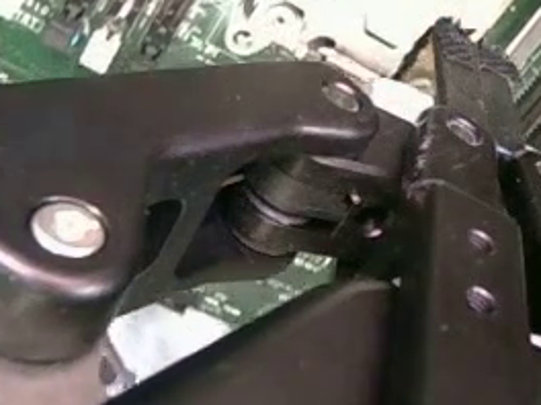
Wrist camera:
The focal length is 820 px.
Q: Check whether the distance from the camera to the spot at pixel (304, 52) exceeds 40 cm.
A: no
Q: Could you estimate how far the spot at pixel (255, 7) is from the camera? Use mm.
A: roughly 205 mm
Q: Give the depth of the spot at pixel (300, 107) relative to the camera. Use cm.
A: roughly 10.6 cm
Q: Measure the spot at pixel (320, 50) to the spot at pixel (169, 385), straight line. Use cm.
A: roughly 15.1 cm
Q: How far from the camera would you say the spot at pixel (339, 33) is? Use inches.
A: roughly 8.0 in
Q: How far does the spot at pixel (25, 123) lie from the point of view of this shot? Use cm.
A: roughly 8.2 cm
